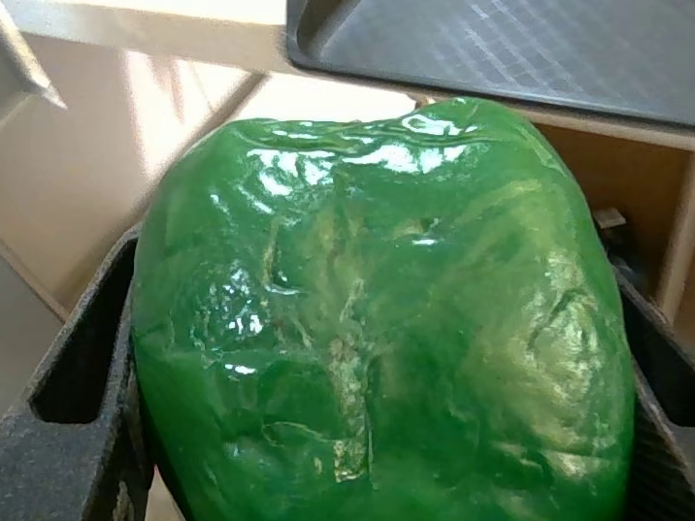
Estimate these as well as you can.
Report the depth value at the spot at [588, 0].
I'd say 31.4cm.

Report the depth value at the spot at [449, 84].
I'd say 28.8cm.

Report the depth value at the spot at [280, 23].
I'd say 34.9cm.

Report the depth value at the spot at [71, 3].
I'd say 42.2cm.

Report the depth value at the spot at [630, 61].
I'd say 28.1cm.

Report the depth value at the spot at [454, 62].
I'd say 30.3cm.

